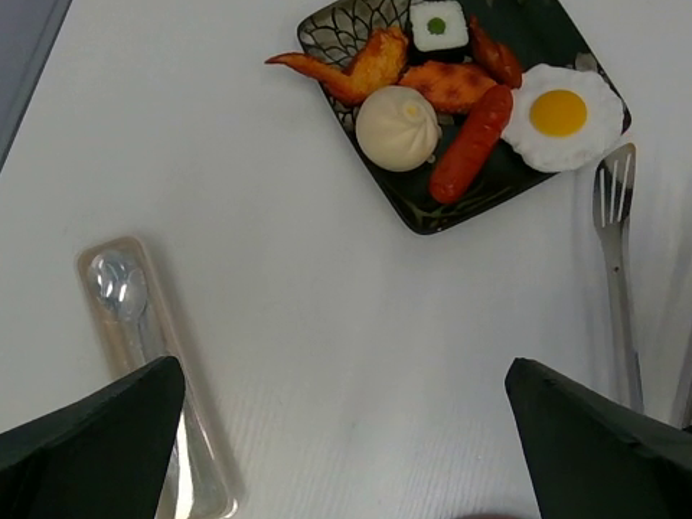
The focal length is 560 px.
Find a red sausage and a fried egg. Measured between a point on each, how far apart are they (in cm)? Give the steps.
Red sausage: at (467, 166), depth ≈ 38.9 cm
Fried egg: at (560, 116), depth ≈ 40.4 cm
Difference across the image ≈ 8.1 cm
Depth difference = 40.4 - 38.9 = 1.5 cm
Distance = √(difference across the image² + depth difference²) = √(8.1² + 1.5²) = 8.2 cm
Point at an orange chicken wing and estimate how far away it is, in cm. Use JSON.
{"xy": [379, 64], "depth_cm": 40.8}
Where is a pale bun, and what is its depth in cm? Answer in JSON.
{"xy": [397, 127], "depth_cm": 37.7}
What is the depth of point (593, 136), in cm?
39.8
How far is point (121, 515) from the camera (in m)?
0.111
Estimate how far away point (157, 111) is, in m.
0.424
